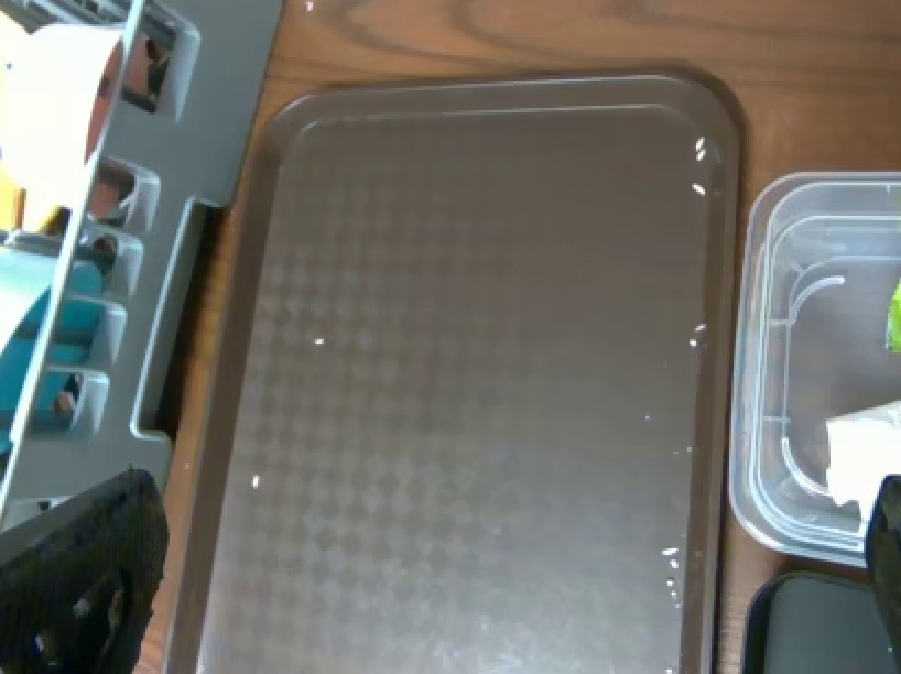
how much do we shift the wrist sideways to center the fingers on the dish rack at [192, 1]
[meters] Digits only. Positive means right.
-0.190

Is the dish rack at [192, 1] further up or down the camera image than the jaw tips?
up

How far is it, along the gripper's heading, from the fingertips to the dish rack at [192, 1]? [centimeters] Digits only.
37.9

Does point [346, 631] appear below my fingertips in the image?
yes

